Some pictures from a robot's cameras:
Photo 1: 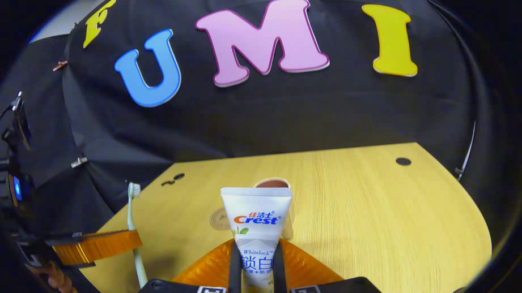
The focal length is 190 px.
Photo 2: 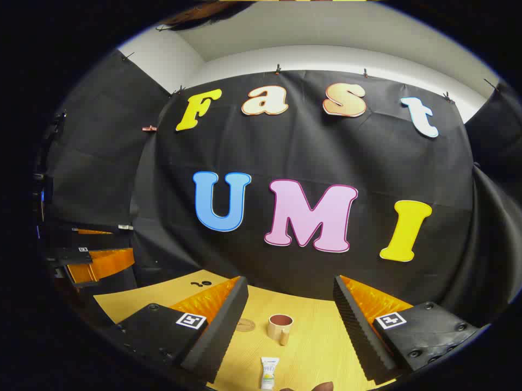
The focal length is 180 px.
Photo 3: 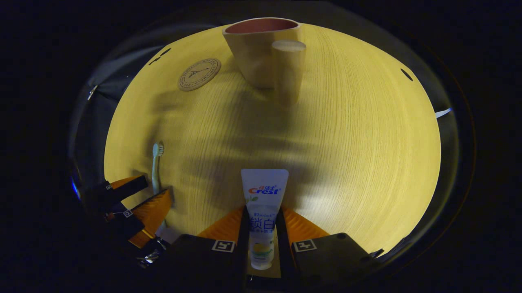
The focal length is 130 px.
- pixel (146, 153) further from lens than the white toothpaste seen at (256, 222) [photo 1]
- yes
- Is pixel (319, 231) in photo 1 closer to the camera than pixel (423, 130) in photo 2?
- yes
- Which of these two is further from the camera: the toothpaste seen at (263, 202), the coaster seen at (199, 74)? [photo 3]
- the coaster
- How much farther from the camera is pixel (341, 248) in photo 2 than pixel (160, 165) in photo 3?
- 46.0 cm
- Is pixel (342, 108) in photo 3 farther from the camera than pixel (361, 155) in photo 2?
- no
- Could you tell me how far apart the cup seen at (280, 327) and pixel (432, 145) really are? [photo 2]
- 102.5 cm
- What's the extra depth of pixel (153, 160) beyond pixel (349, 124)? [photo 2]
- 37.9 cm
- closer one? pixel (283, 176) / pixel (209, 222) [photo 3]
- pixel (283, 176)
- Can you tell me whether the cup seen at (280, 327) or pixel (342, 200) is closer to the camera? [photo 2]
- the cup seen at (280, 327)
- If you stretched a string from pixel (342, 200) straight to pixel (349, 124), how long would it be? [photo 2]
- 38.5 cm
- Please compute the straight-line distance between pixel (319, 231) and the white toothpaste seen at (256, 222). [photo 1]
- 26.5 cm
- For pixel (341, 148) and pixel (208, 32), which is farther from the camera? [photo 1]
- pixel (341, 148)
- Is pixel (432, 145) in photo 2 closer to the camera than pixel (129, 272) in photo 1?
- no
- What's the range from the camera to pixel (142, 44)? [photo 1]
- 47.1 cm
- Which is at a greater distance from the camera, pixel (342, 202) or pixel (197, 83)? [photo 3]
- pixel (197, 83)
